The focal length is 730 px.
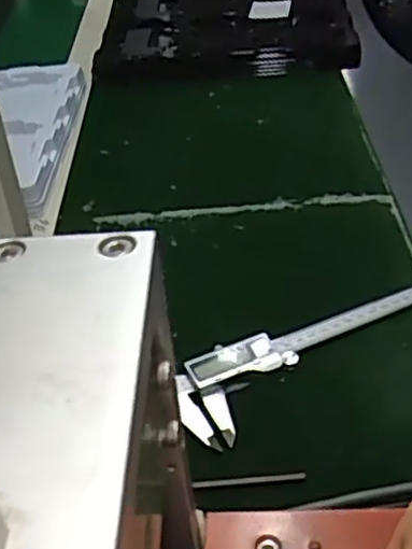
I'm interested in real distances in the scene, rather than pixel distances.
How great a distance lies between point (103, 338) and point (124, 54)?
0.763 m

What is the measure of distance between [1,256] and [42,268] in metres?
0.015

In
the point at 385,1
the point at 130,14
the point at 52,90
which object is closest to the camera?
the point at 385,1

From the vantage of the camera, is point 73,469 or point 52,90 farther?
point 52,90

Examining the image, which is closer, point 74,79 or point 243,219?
point 243,219

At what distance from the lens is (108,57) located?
0.874m

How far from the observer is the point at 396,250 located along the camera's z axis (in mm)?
607

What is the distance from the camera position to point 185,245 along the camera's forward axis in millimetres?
604

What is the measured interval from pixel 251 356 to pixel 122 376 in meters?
0.332

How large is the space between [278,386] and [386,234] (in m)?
0.206

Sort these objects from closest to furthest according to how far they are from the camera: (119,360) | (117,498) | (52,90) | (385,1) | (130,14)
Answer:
(117,498) < (119,360) < (385,1) < (52,90) < (130,14)

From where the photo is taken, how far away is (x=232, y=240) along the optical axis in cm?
61.2

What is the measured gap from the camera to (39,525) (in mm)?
130

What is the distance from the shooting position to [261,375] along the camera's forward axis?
1.560 ft

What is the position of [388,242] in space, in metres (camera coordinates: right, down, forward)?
(0.152, -0.027, 0.613)

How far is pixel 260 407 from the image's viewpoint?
0.460 metres

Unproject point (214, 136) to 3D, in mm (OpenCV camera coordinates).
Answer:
(9, -144, 756)

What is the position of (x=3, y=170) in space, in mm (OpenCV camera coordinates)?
(-138, -71, 496)

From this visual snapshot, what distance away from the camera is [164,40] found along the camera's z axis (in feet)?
2.938

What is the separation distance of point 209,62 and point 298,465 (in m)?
0.570

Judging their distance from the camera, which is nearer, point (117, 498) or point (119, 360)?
point (117, 498)

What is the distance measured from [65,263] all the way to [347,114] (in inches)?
24.10

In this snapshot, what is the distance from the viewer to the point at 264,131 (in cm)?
75.7
